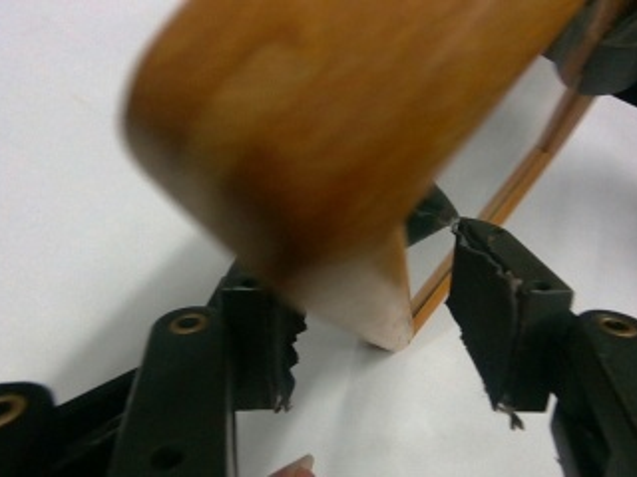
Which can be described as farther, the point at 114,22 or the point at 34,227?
the point at 114,22

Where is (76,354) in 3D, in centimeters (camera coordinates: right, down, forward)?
(-8.8, 4.2, 16.0)

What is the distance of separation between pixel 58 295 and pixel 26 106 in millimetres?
119

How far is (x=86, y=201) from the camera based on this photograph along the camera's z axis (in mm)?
200

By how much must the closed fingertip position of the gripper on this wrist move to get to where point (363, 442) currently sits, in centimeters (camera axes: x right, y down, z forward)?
(0.2, 6.8, 4.6)

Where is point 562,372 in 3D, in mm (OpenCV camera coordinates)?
(36, 20, 63)

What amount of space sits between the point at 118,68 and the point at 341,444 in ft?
0.80

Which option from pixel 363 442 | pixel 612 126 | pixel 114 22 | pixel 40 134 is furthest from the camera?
pixel 612 126

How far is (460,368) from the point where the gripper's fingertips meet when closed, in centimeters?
9.8

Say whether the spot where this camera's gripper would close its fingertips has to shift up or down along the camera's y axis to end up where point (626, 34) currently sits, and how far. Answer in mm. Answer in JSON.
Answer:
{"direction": "up", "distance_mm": 62}

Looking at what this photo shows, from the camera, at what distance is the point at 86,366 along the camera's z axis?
0.16 metres

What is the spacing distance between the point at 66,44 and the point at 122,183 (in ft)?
0.40

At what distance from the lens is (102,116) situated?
0.24 metres

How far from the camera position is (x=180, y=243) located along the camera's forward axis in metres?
0.20

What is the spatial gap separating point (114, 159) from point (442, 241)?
0.569ft

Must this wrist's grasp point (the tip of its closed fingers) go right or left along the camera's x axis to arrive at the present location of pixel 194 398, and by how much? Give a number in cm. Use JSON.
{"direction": "left", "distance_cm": 3.1}

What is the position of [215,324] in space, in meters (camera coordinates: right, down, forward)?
(-0.017, 0.015, 0.075)

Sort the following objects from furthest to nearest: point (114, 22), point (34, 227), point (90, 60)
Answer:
point (114, 22) → point (90, 60) → point (34, 227)

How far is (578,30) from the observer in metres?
0.11

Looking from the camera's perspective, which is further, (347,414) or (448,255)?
(448,255)

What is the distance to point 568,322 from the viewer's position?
0.208 feet

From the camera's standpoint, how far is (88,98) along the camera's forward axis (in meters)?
0.24

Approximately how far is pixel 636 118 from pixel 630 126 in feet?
0.06

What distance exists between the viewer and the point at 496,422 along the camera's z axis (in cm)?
17.2

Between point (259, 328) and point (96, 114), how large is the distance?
20.9 cm

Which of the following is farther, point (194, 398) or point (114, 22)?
point (114, 22)

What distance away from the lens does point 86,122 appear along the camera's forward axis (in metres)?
0.23
